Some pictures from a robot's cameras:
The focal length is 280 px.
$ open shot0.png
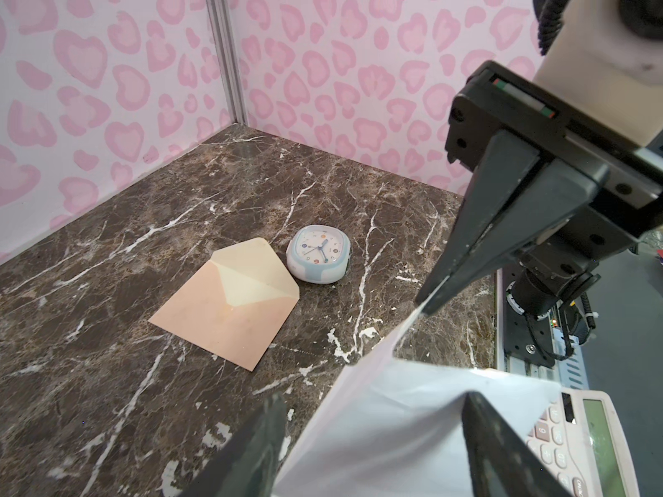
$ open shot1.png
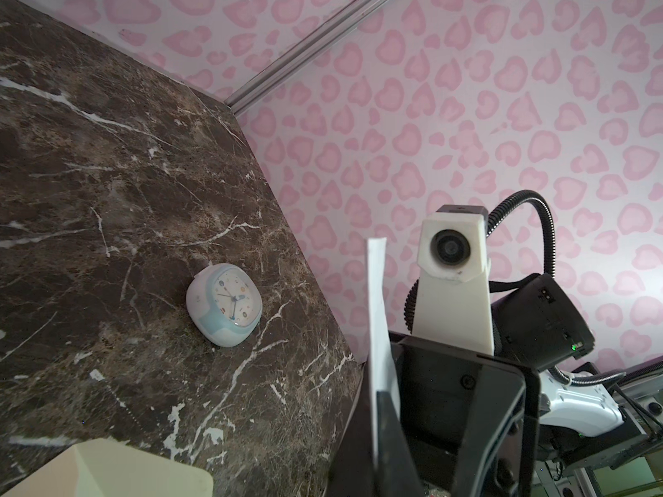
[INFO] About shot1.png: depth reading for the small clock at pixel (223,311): 0.351 m
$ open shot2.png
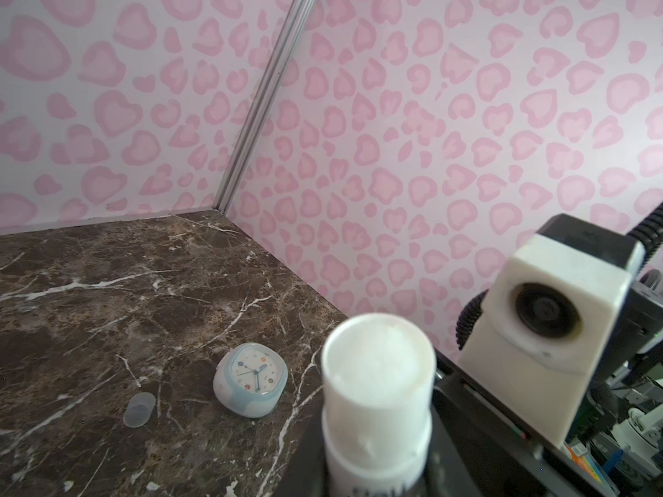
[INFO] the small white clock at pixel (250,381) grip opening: 0.098 m
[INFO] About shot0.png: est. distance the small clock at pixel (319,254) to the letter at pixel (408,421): 0.364 m
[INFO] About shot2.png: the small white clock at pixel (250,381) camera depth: 0.414 m
